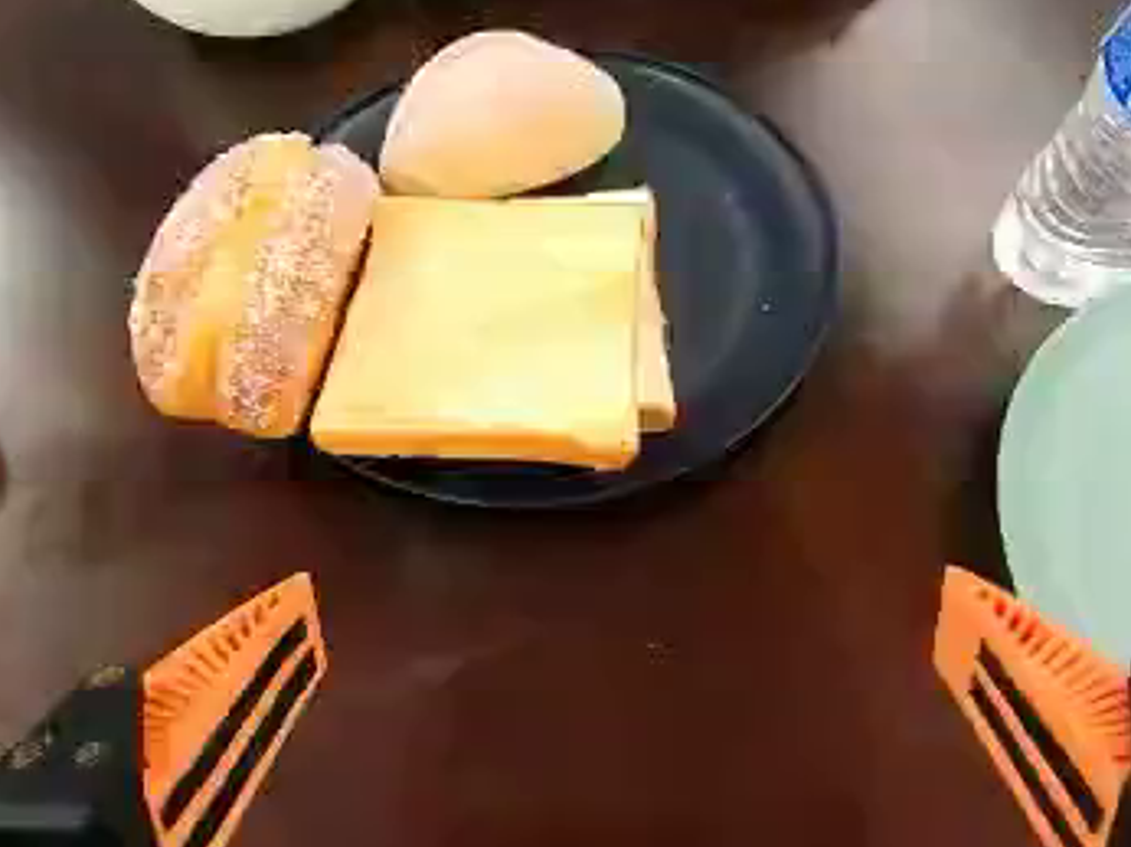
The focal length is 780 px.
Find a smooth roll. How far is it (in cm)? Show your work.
Location: (501, 112)
Opposite edges: (393, 114), (625, 114)
Size in pixels = 625 - 393 = 232 px
Real size ≈ 10.2 cm
Distance = focal length * real size / size in pixels = 780 * 10.2 / 232 = 34.3 cm
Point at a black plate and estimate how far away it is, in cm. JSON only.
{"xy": [782, 269], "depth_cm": 33.4}
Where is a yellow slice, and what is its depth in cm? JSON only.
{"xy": [488, 315], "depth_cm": 28.2}
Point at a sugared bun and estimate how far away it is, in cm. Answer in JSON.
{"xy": [253, 282], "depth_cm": 25.3}
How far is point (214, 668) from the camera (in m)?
0.139
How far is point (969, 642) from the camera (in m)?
0.166
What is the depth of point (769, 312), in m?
0.324
